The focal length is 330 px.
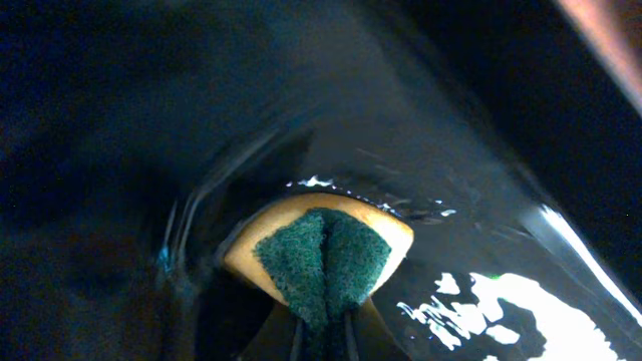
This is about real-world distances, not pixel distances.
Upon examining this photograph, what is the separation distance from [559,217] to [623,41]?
67 millimetres

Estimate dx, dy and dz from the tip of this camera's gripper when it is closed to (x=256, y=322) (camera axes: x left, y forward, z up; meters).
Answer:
(0.019, 0.000, -0.008)

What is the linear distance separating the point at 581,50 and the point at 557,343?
0.10 metres

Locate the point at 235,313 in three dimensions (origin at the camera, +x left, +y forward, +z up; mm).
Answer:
(26, 96, -39)

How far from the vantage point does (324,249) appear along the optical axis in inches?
3.33

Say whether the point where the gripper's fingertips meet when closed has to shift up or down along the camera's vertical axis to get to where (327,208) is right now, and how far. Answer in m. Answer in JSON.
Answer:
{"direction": "up", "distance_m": 0.026}

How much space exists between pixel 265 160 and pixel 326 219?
0.03m

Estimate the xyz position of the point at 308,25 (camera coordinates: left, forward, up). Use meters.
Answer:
(0.005, 0.102, 0.049)

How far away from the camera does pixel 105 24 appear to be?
0.10 meters

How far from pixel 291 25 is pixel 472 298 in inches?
4.15

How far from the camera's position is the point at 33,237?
0.09m

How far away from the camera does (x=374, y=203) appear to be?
100mm

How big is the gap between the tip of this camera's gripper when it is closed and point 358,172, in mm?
38

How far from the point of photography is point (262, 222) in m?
0.09

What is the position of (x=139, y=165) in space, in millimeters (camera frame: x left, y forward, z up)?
(53, 93, 4)

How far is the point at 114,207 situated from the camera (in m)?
0.09

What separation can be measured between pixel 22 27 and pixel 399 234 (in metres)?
0.13

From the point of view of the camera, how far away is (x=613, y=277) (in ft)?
0.36

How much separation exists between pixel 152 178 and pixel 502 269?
114mm

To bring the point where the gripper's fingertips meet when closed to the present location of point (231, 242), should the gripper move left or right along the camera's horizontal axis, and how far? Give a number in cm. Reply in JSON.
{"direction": "left", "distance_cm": 2.6}

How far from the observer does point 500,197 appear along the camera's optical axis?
10.8 centimetres

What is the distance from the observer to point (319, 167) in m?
0.10
